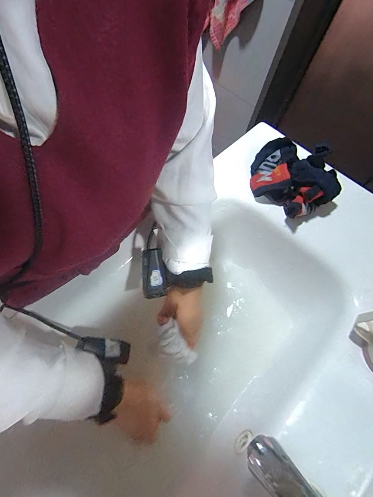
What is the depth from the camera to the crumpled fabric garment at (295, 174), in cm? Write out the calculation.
Opposite edges: (249, 184), (341, 185)
True size parallel to the image plane ~ 16.2 cm
Apparent size = sqrt((341 - 249)**2 + (185 - 184)**2) = 92 px
Focal length ~ 240 px
Depth = focal length * true size / apparent size = 240 * 16.2 / 92 = 42.3 cm
